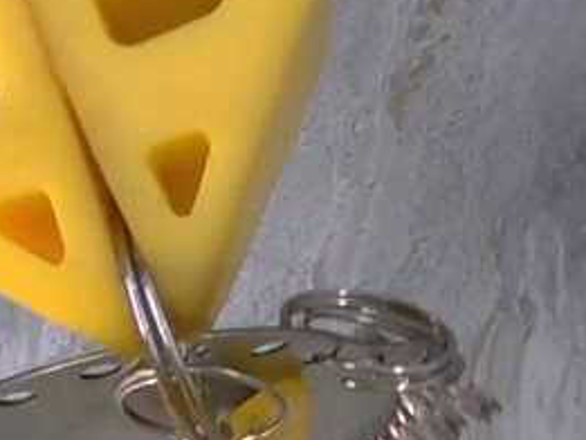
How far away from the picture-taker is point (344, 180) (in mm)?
304

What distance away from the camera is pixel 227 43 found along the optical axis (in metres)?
0.067

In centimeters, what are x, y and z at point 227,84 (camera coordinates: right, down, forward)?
(-0.5, -1.1, 6.8)

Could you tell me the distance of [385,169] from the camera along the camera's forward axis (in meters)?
0.307

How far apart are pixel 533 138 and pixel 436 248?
0.192ft

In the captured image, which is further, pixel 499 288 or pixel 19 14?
pixel 499 288

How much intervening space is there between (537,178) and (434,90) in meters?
0.049

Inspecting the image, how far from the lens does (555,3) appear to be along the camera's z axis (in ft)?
1.123

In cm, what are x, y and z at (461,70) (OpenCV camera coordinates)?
(6.3, -5.6, 32.6)

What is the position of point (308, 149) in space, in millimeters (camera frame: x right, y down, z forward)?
(5, -25, 308)

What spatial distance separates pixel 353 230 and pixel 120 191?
23.1 centimetres

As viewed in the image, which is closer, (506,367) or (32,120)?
(32,120)

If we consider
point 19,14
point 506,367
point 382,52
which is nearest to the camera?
point 19,14

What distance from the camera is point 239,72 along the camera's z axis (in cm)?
6.8

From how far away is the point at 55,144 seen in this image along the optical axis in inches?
2.63

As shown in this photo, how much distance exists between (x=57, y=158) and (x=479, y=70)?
0.914 feet

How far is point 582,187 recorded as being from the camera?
310mm

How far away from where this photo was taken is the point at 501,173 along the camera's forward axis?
0.310 m

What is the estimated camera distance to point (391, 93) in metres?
0.320

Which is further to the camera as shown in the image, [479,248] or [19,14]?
[479,248]

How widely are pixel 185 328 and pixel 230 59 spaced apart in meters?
0.023

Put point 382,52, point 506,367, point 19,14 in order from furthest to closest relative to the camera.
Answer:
point 382,52 > point 506,367 > point 19,14

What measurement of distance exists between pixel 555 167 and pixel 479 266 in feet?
0.162
